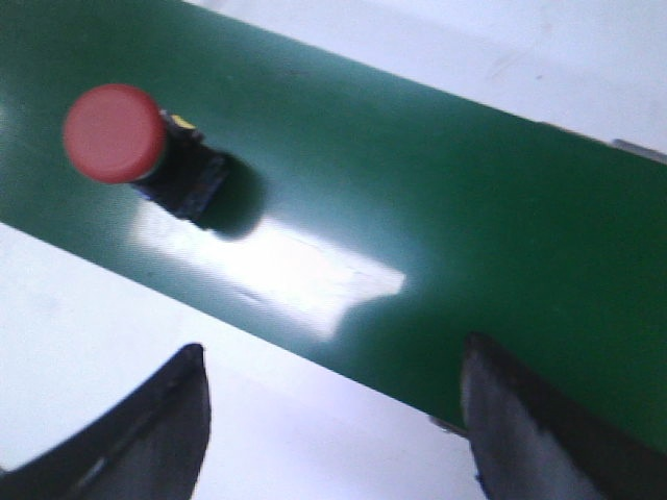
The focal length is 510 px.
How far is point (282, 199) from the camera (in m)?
0.253
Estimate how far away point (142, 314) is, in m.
0.328
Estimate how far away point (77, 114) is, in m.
0.173
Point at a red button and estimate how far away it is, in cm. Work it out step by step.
Location: (115, 132)
Endpoints: (64, 133), (165, 133)
Apparent size = 165 - 64 = 101 px
Real size: about 3.3 cm
Distance from the camera = focal length * real size / apparent size = 510 * 3.3 / 101 = 16.7 cm
